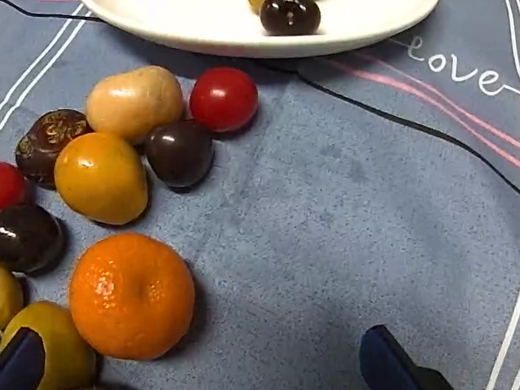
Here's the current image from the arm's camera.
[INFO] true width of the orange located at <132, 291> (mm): 44
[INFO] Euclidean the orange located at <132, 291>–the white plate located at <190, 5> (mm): 188
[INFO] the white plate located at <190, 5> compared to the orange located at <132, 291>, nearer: orange
